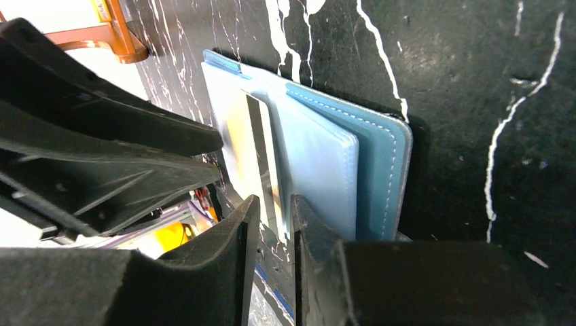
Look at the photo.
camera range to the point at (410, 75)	3 inches
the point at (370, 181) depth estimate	4 inches
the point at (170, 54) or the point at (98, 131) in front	the point at (98, 131)
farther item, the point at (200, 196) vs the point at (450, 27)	the point at (200, 196)
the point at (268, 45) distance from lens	5 inches
